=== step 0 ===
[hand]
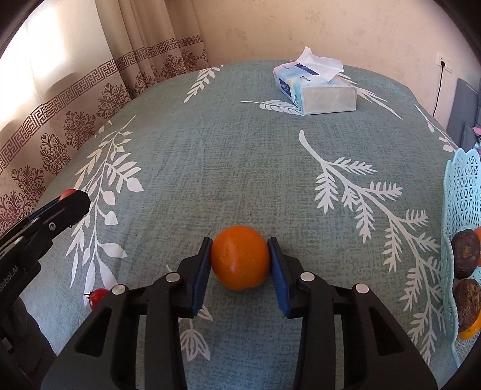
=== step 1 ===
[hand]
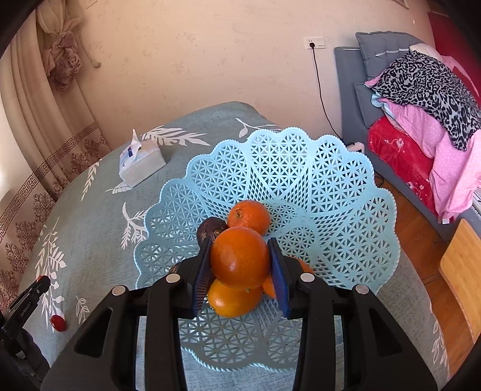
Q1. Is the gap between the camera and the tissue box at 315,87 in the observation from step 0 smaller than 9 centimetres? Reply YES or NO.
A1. NO.

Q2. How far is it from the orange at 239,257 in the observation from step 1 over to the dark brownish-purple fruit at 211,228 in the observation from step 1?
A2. About 7.2 centimetres.

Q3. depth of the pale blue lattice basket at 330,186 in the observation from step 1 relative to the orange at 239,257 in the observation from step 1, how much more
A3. About 6.2 centimetres.

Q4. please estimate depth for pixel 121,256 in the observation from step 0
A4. About 14.4 centimetres.

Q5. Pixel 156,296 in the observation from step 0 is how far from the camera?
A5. About 6.4 centimetres.

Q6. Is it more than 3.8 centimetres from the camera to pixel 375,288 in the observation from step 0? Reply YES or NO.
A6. YES.

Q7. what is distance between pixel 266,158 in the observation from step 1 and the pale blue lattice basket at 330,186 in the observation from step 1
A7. About 8.0 centimetres.

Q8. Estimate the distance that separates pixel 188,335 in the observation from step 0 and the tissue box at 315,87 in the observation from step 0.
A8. About 28.3 centimetres.

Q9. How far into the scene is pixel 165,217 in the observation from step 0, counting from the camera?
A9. About 16.3 centimetres.

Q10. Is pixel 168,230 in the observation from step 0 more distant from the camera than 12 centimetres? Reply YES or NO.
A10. YES.

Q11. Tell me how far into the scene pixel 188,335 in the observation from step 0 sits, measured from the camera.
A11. About 9.7 centimetres.

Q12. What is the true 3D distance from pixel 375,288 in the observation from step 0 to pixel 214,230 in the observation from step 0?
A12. About 13.1 centimetres.

